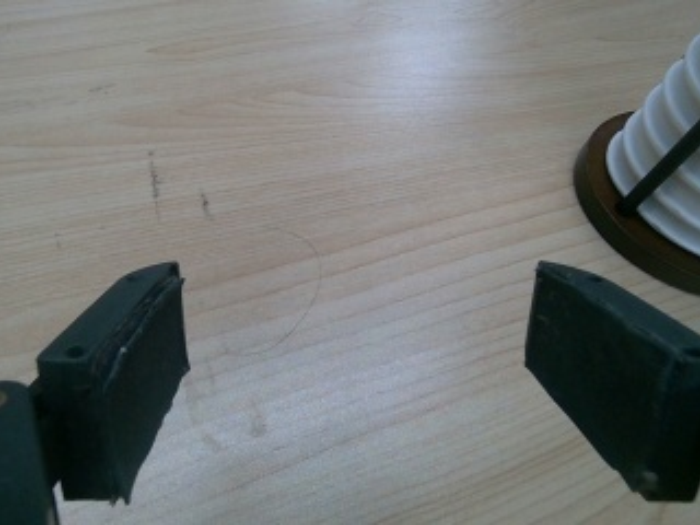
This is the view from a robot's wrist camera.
Question: How far is the surface at (147, 158) from where the picture was taken? [metres]
Answer: 0.211 m, roughly.

Question: Which is nearer in depth, the holder near (659, 246) or the surface at (359, 40)?
Answer: The holder near (659, 246), it seems.

Question: What's the distance between the surface at (103, 108) and the holder near (659, 246)? [metres]
Answer: Straight line: 0.262 m.

Question: The surface at (418, 475) nearer to the lens than the surface at (523, 274)? Yes or no?
Answer: yes

